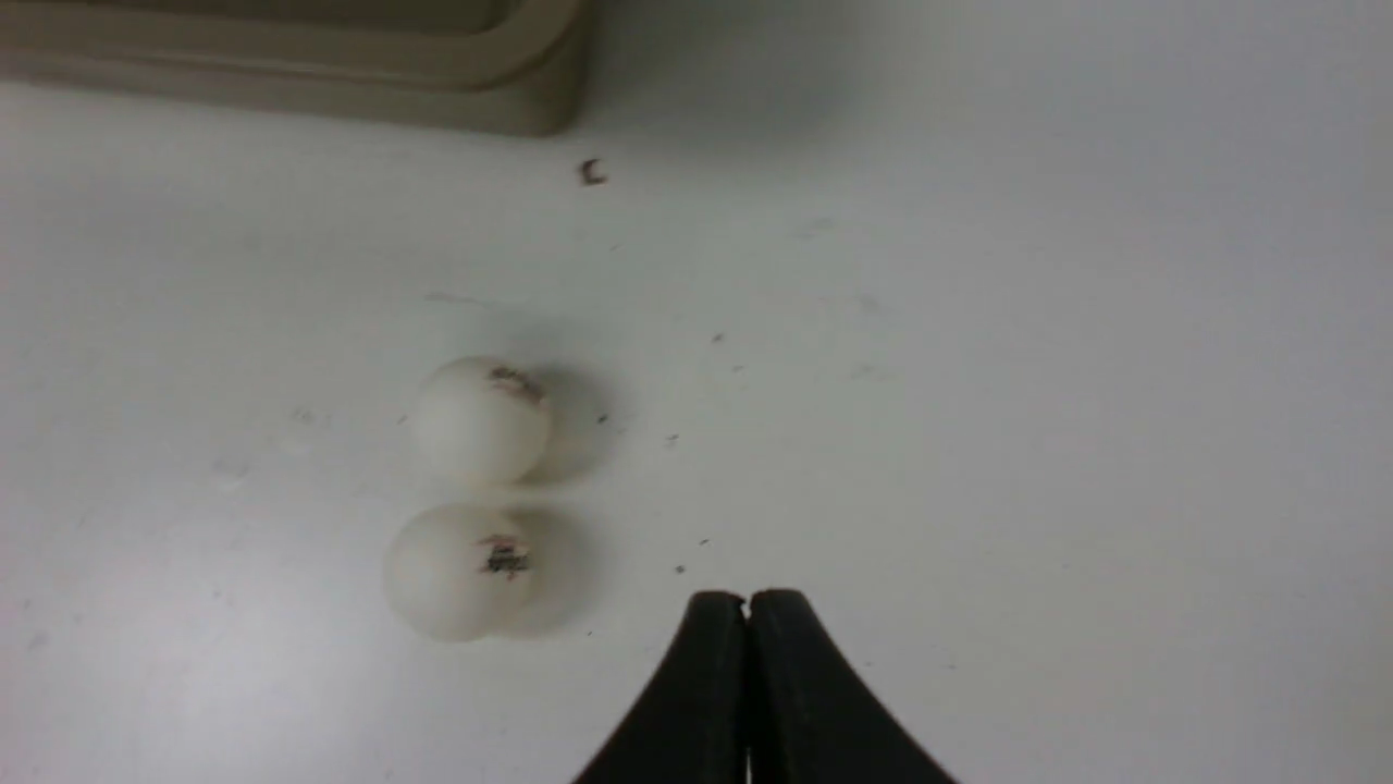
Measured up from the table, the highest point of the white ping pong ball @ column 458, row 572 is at 0.038 m.
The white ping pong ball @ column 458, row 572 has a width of 0.040 m.
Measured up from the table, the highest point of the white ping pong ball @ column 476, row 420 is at 0.038 m.
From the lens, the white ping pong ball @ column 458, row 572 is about 0.267 m away.
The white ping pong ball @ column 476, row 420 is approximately 0.038 m in width.
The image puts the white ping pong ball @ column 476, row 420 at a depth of 0.279 m.
